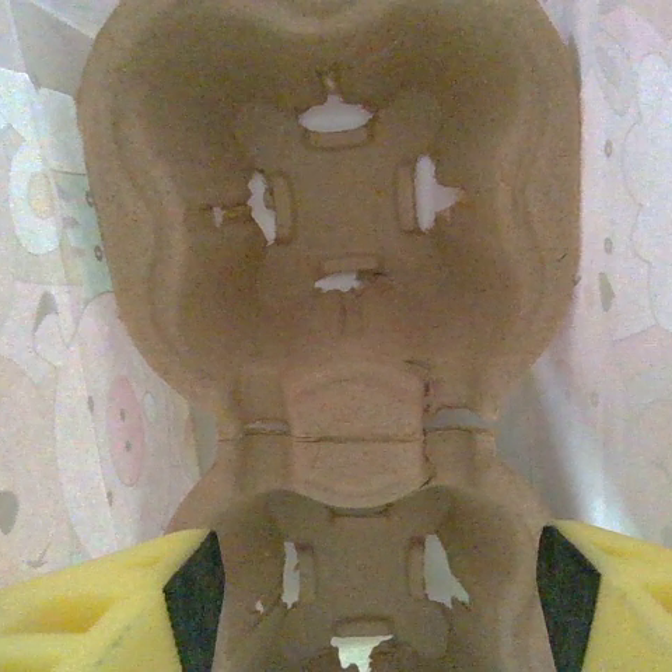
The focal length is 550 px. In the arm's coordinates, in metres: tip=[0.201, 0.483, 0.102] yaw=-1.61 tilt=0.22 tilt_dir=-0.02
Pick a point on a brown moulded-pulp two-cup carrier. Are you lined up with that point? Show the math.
Brown moulded-pulp two-cup carrier: pixel (325, 381)
Where the gripper would land: (379, 477)
Error right in the image ≈ -0.012 m
Error up in the image ≈ 0.021 m
Image right, in the arm's axes = (cos(yaw), sin(yaw)) = (cos(-1.61), sin(-1.61)) = (-0.039, -0.999)
Image up, in the arm's axes = (-sin(yaw), cos(yaw)) = (0.999, -0.039)
Move = error right * image right + error up * image up = -0.012 * (-0.039, -0.999) + 0.021 * (0.999, -0.039) = (0.021, 0.011) m
Target = tip + move = (0.201, 0.483) + (0.021, 0.011) = (0.222, 0.494) m
Distance to move = sqrt(0.021^2 + 0.011^2) = 0.024 m
Lined up (within 0.02 m)? 0.024 >= 0.02, so no
